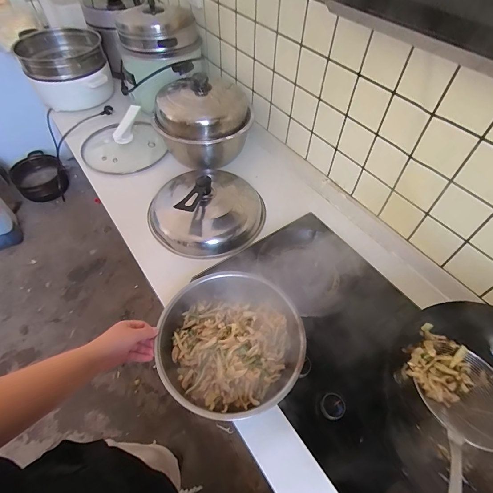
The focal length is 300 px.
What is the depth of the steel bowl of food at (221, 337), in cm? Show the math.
Edge pixels: (154, 346), (306, 346)
Real size: about 30.1 cm
Size in the image = 306 - 154 = 152 px
Distance = focal length * real size / size in the image = 300 * 30.1 / 152 = 59.4 cm
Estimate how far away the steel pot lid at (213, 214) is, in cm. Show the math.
Edge pixels: (147, 214), (265, 214)
Real size: about 33.0 cm
Size in the image = 265 - 147 = 118 px
Distance = focal length * real size / size in the image = 300 * 33.0 / 118 = 83.9 cm
